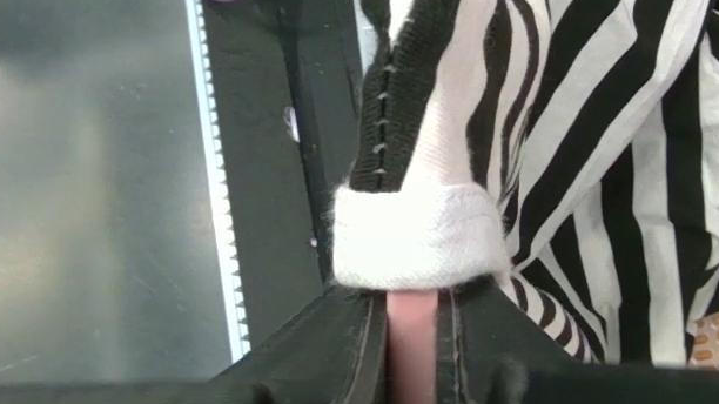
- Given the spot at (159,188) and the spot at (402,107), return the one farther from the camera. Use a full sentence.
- Measured from the camera, the farther of the spot at (159,188) and the spot at (402,107) is the spot at (159,188).
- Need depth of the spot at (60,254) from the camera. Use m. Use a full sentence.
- From the viewpoint of this photo, the spot at (60,254) is 0.551 metres away.
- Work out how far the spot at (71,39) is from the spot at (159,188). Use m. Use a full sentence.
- In the real scene, the spot at (71,39) and the spot at (159,188) are separated by 0.144 metres, point to point.
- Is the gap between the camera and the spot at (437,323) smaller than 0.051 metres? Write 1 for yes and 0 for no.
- 0
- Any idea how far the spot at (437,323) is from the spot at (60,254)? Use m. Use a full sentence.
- The distance separating the spot at (437,323) and the spot at (60,254) is roughly 0.507 metres.
